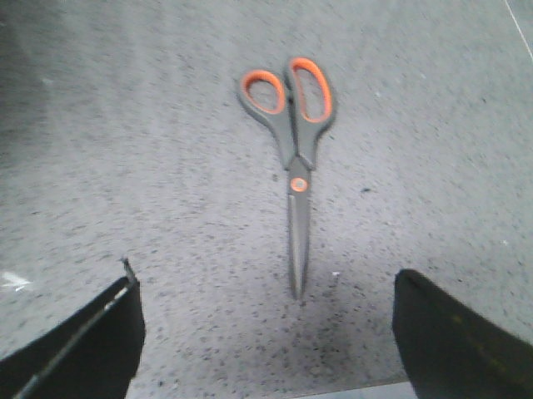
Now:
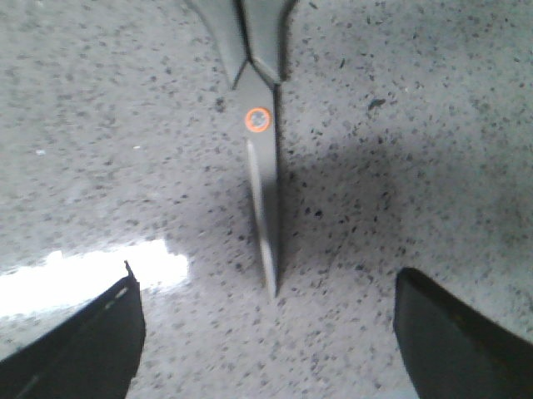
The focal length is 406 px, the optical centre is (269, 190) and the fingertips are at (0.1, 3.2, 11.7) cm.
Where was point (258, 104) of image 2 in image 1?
[300, 176]
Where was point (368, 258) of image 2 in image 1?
[361, 281]
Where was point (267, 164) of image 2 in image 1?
[302, 210]
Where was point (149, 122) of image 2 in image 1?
[231, 180]
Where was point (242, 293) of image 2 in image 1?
[277, 293]
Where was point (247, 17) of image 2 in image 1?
[298, 133]
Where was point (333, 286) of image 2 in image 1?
[338, 297]
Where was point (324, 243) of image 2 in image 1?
[333, 267]
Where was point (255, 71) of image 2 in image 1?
[299, 161]
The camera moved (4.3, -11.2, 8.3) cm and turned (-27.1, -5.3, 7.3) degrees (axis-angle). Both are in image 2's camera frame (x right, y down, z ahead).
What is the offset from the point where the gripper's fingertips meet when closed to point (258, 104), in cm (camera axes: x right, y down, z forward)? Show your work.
Same point in image 1: (300, 176)
Lens distortion: small
Without the rotation = (300, 176) rotated by (27.1, 5.3, -7.3) degrees = (330, -44)
Parallax in y = -44 − 104 = -148 px
Pixels from centre = -44 − 190 = -234 px
Depth = (focal length × move down − pixels from centre × move ahead) ÷ parallax = (406 × (-11.2) − (-234) × 8.3) ÷ (-148) = (-4547.2 − (-1942.2)) ÷ (-148) = -2605 ÷ (-148) = 17.6 cm
Right of the camera = (x − centre x) × depth ÷ focal length = (258 − 269) × 17.6 ÷ 406 = -0.5 cm
Down from the camera = (y − centre y) × depth ÷ focal length = (104 − 190) × 17.6 ÷ 406 = -3.7 cm
Offset = (right, down, depth) − fingertips = (-0.5, -3.7, 17.6) − (0.1, 3.2, 11.7) = (-0.6, -6.9, 5.9) cm
Would closing now pinch that exact spot? no
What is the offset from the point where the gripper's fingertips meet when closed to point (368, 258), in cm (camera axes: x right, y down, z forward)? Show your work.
Same point in image 1: (361, 281)
Lens distortion: small
Without the rotation = (361, 281) rotated by (27.1, 5.3, -7.3) degrees = (402, 70)
Parallax in y = 70 − 258 = -188 px
Pixels from centre = 70 − 190 = -120 px
Depth = (focal length × move down − pixels from centre × move ahead) ÷ parallax = (406 × (-11.2) − (-120) × 8.3) ÷ (-188) = (-4547.2 − (-996)) ÷ (-188) = -3551.2 ÷ (-188) = 18.9 cm
Right of the camera = (x − centre x) × depth ÷ focal length = (368 − 269) × 18.9 ÷ 406 = 4.6 cm
Down from the camera = (y − centre y) × depth ÷ focal length = (258 − 190) × 18.9 ÷ 406 = 3.2 cm
Offset = (right, down, depth) − fingertips = (4.6, 3.2, 18.9) − (0.1, 3.2, 11.7) = (4.5, 0.0, 7.2) cm
Would closing now pinch that exact spot? no
